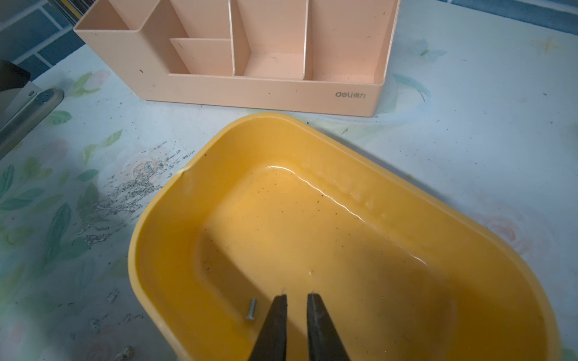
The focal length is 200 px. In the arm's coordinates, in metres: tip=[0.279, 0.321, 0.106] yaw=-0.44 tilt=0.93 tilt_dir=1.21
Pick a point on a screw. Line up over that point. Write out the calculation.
Screw: at (253, 300)
Going straight down, the gripper lands at: (303, 299)
Offset right in the image ≈ -0.044 m
Offset up in the image ≈ -0.001 m
Image right, in the arm's axes = (cos(yaw), sin(yaw)) = (cos(-0.44), sin(-0.44)) = (0.905, -0.426)
Image up, in the arm's axes = (-sin(yaw), cos(yaw)) = (0.426, 0.905)
Move = offset right * image right + offset up * image up = -0.044 * (0.905, -0.426) + (-0.001) * (0.426, 0.905) = (-0.040, 0.018) m
New position = tip + move = (0.279, 0.321) + (-0.040, 0.018) = (0.239, 0.339) m
Distance to move = sqrt((-0.040)^2 + 0.018^2) = 0.044 m
Lined up before the move (within 0.02 m)? 0.044 >= 0.02, so no
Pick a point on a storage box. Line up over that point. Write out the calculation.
Storage box: at (275, 72)
Going straight down, the gripper lands at: (303, 299)
Offset right in the image ≈ -0.028 m
Offset up in the image ≈ 0.236 m
Image right, in the arm's axes = (cos(yaw), sin(yaw)) = (cos(-0.44), sin(-0.44)) = (0.905, -0.426)
Image up, in the arm's axes = (-sin(yaw), cos(yaw)) = (0.426, 0.905)
Move = offset right * image right + offset up * image up = -0.028 * (0.905, -0.426) + 0.236 * (0.426, 0.905) = (0.075, 0.226) m
New position = tip + move = (0.279, 0.321) + (0.075, 0.226) = (0.354, 0.547) m
Distance to move = sqrt(0.075^2 + 0.226^2) = 0.238 m
Lined up before the move (within 0.02 m)? 0.238 >= 0.02, so no
